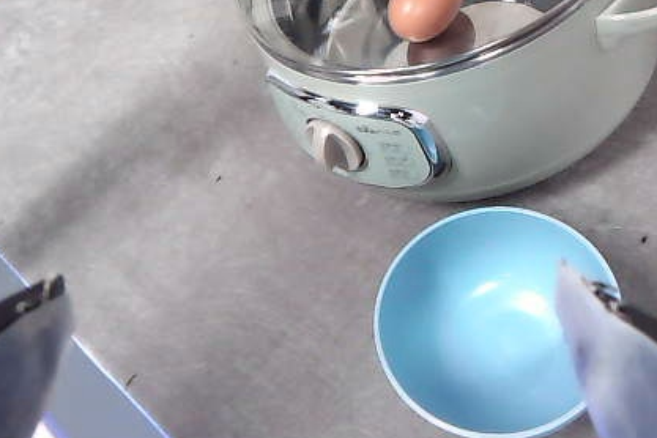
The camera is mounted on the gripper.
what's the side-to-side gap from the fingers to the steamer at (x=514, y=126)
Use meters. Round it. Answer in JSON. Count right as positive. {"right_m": 0.10}
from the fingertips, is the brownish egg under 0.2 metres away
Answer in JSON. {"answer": false}
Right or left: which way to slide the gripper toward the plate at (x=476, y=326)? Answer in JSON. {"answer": "right"}
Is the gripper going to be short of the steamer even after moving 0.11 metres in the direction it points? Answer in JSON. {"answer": true}
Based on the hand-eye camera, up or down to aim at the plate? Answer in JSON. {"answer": "down"}
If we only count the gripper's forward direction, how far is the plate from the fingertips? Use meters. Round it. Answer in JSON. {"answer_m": 0.22}
